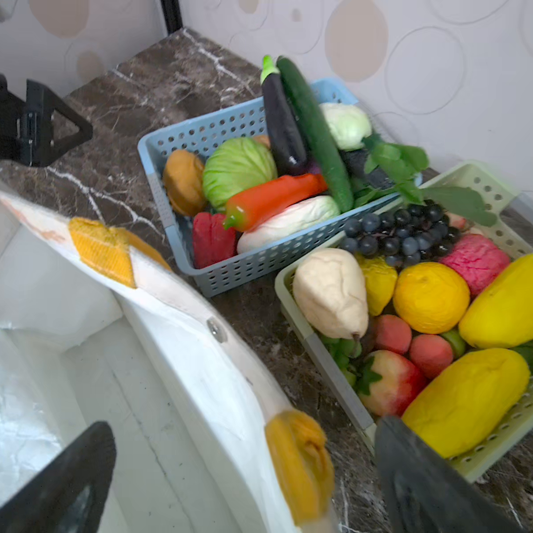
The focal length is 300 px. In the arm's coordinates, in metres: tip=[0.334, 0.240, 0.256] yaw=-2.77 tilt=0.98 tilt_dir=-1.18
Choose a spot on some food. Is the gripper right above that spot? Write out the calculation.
Food: pixel (428, 296)
Going straight down, the gripper lands at: (248, 439)
Error right in the image ≈ 0.181 m
Error up in the image ≈ 0.114 m
Image right, in the arm's axes = (cos(yaw), sin(yaw)) = (cos(-2.77), sin(-2.77)) = (-0.932, -0.363)
Image up, in the arm's axes = (-sin(yaw), cos(yaw)) = (0.363, -0.932)
Move = error right × image right + error up × image up = 0.181 × (-0.932, -0.363) + 0.114 × (0.363, -0.932) = (-0.127, -0.172) m
Target = tip + move = (0.334, 0.240) + (-0.127, -0.172) = (0.207, 0.068) m
Distance to move = √((-0.127)² + (-0.172)²) = 0.214 m
Lined up (within 0.02 m)? 0.214 ≥ 0.02, so no
